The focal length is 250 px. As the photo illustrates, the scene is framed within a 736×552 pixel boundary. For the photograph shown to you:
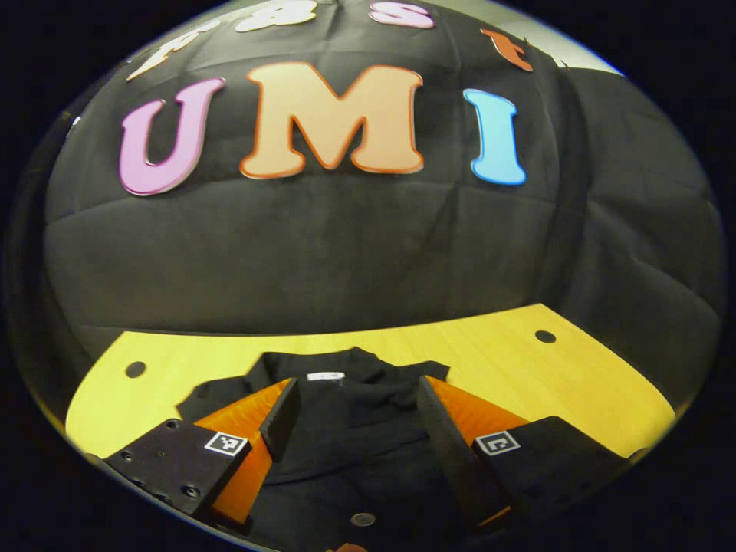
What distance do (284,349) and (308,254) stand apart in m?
0.201

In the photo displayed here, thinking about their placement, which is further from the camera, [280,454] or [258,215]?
[258,215]

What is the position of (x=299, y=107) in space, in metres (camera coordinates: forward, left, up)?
(0.329, 0.123, 0.352)

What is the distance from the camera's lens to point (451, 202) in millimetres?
443

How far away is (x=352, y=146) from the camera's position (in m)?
0.387

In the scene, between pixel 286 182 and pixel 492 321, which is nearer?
pixel 286 182

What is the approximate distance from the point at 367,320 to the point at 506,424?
43.2cm

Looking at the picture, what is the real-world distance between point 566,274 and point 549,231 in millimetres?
203

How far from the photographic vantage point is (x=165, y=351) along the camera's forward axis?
32.3cm

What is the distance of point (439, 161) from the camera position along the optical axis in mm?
414

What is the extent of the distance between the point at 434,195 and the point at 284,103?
1.166 ft

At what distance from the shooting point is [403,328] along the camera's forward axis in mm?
487

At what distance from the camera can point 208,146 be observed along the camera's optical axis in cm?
31.9

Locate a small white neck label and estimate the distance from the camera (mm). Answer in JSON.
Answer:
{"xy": [325, 376], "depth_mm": 326}

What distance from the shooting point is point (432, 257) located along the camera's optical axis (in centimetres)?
48.0

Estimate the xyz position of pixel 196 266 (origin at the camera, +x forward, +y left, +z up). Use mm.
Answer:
(387, 333, 22)

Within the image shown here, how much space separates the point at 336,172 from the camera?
0.399 metres

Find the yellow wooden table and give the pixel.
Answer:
[562, 383]
